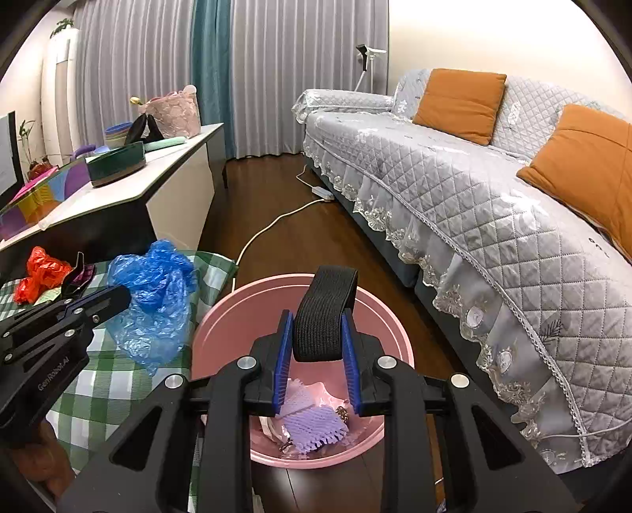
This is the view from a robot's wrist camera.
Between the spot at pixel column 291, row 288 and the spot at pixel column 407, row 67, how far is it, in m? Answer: 2.038 meters
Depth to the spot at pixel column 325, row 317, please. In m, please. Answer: 0.117 meters
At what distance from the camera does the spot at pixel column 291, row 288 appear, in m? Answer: 0.338 meters
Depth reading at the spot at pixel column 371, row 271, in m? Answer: 0.767 meters
